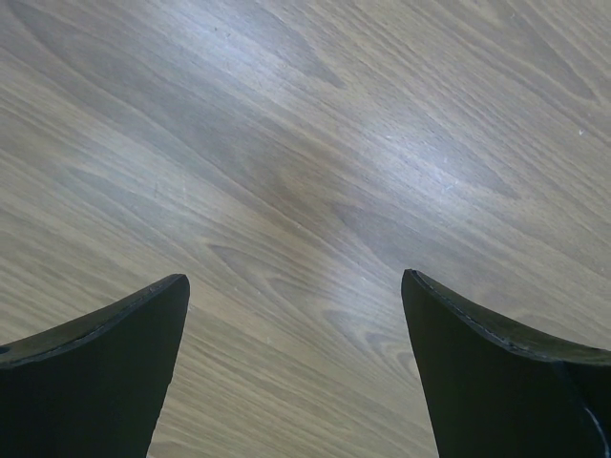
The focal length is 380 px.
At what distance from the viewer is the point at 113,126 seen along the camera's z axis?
0.228m

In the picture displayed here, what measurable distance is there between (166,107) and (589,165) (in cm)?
26.9

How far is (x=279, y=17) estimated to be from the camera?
0.701 ft

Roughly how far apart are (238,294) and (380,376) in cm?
12.2

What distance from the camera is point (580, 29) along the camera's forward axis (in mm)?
219

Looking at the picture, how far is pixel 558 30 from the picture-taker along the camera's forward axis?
21.8 cm

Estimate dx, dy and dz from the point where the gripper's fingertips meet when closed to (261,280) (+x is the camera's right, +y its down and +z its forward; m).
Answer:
(-0.026, 0.014, 0.108)

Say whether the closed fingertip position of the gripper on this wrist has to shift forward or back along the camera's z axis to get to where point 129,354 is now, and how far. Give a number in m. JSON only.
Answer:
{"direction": "back", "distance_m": 0.049}

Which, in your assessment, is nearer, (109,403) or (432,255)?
(109,403)

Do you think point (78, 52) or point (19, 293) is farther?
point (19, 293)

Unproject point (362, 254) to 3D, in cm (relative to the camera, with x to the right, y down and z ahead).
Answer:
(3.7, 1.5, 25.4)

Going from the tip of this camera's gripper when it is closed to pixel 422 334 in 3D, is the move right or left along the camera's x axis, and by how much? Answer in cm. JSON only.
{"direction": "right", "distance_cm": 4.3}

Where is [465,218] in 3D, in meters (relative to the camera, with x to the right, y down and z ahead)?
(0.104, -0.008, 0.248)

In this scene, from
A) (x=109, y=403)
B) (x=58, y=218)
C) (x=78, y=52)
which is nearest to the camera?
(x=109, y=403)

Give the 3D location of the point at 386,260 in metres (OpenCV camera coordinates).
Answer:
(0.053, 0.019, 0.255)

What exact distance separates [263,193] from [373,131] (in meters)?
0.079

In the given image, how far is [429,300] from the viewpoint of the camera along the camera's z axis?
4.64 inches

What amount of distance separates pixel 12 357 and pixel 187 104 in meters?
0.186

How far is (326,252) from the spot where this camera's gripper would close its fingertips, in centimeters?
10.5

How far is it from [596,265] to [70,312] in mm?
367

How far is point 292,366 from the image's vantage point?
276 mm

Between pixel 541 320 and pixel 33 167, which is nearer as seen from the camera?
pixel 33 167

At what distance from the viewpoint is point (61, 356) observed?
73mm

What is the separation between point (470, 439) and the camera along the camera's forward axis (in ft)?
0.290

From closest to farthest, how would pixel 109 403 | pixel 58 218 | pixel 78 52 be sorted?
1. pixel 109 403
2. pixel 78 52
3. pixel 58 218

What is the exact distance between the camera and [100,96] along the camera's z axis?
223 millimetres

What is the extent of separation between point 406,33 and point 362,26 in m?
0.026
